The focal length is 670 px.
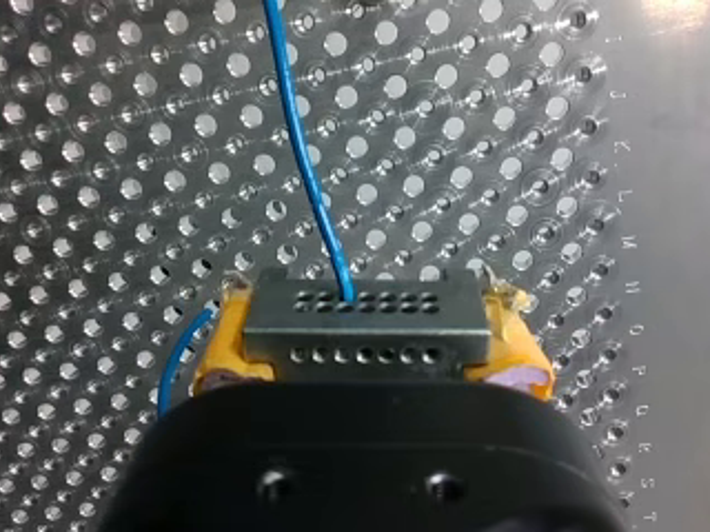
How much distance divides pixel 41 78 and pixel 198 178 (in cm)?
8.0

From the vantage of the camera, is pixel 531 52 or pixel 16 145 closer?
pixel 531 52

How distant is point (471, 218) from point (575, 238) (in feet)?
0.159

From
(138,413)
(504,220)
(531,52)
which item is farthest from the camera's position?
(138,413)

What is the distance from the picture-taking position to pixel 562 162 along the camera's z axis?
29.5cm

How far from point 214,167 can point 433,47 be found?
0.369ft

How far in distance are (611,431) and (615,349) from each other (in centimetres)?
4.6

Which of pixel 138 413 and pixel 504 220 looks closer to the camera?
pixel 504 220

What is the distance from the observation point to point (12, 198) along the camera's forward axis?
0.326m

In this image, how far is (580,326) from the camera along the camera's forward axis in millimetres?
317

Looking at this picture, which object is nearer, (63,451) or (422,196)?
(422,196)

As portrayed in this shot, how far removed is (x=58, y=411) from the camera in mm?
363

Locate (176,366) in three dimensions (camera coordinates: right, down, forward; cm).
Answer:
(-8.9, 5.1, 33.5)

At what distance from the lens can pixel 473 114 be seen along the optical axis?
0.292m

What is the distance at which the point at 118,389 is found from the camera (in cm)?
35.4

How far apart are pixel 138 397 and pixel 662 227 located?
0.895 ft

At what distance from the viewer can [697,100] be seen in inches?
11.07

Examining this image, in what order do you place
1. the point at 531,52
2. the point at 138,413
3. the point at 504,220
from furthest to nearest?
the point at 138,413
the point at 504,220
the point at 531,52

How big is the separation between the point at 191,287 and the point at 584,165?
0.194 m

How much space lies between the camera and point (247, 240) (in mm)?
321

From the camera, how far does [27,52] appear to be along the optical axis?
300 mm

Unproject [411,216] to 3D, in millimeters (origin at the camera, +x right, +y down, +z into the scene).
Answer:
(26, -23, 310)

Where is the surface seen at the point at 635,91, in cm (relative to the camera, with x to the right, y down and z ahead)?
(11.8, -7.3, 28.3)
